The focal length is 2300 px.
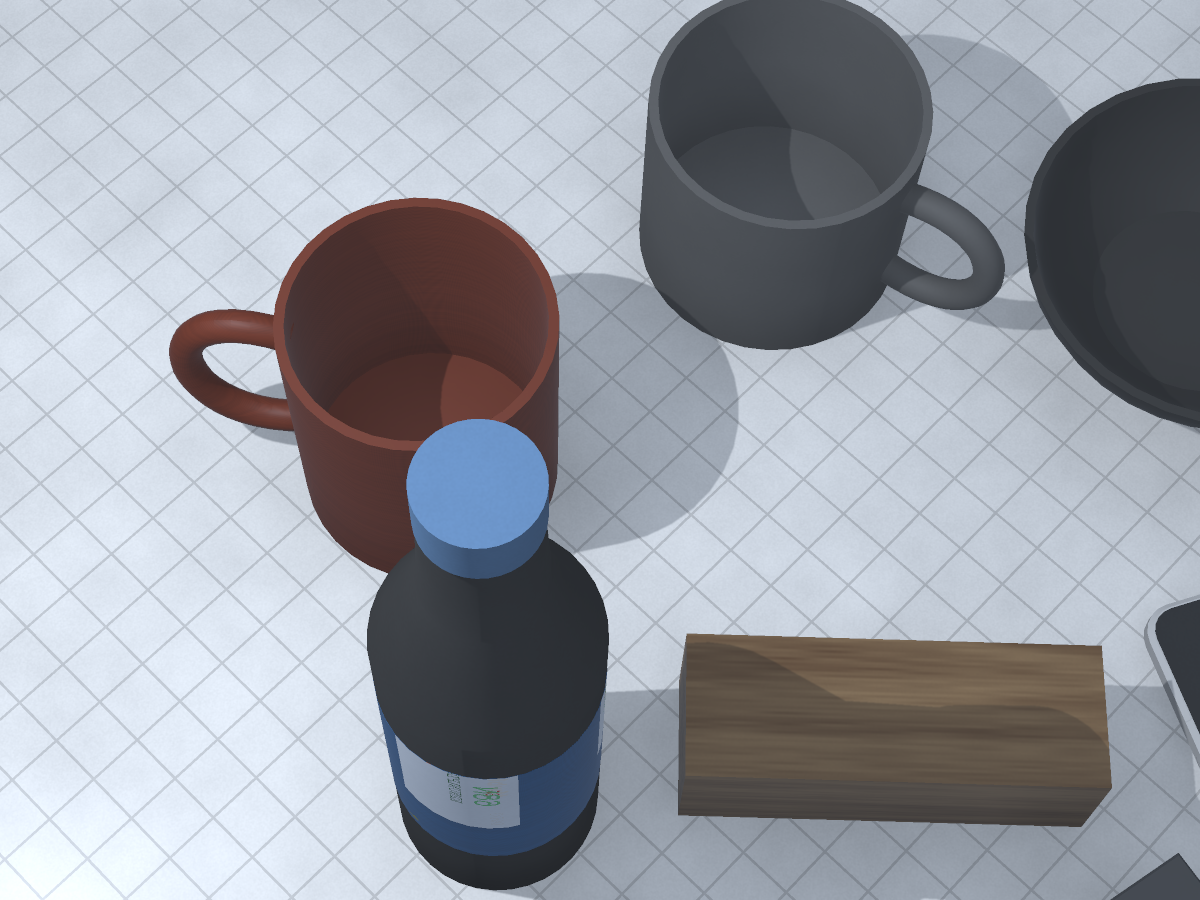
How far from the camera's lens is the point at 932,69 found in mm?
806

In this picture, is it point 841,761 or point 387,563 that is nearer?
point 841,761

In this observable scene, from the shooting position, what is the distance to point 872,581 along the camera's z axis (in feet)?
2.38

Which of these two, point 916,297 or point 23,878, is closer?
point 23,878

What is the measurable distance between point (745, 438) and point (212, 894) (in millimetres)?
221

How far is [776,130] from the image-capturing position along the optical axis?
0.79 meters

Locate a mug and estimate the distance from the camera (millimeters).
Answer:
(392, 356), 747 millimeters

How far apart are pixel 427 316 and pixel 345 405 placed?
0.137ft

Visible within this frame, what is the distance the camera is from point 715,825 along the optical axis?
27.20 inches

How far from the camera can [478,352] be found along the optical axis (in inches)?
29.29

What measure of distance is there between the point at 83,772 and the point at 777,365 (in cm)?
25.6

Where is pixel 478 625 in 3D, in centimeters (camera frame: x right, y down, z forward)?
(-2.7, 4.0, 51.8)

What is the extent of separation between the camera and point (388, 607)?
0.55 meters

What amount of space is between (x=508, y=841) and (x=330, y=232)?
0.593 ft

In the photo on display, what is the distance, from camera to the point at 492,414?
0.74 m

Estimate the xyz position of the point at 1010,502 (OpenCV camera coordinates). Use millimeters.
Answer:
(132, 17, 737)

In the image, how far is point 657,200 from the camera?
28.44 inches

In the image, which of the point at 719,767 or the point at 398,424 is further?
the point at 398,424
